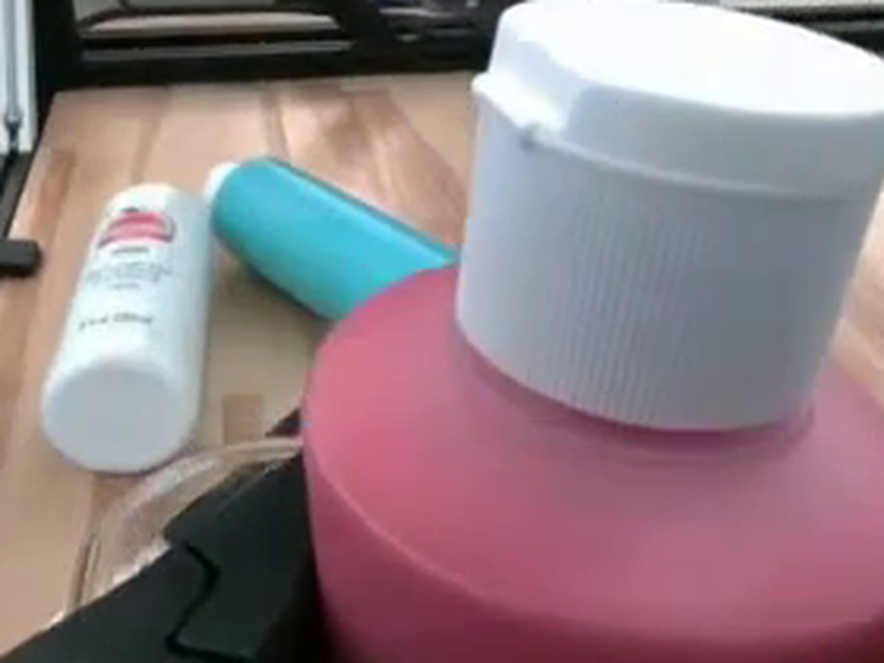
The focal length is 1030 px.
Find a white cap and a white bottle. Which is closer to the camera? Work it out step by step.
White cap: at (689, 143), depth: about 5.6 cm
White bottle: at (121, 405), depth: about 32.9 cm
Depths: 5.6 < 32.9
Closer: white cap
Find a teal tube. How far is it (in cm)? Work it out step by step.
Pixel: (317, 238)
Edges: (293, 295), (344, 193)
Size in pixels = sqrt((344 - 293)^2 + (295 - 193)^2) = 114 px
Actual size: about 4.7 cm
Depth = focal length * actual size / size in pixels = 1030 * 4.7 / 114 = 42.5 cm
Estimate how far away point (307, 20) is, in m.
0.789
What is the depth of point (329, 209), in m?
0.424
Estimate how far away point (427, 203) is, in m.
0.542
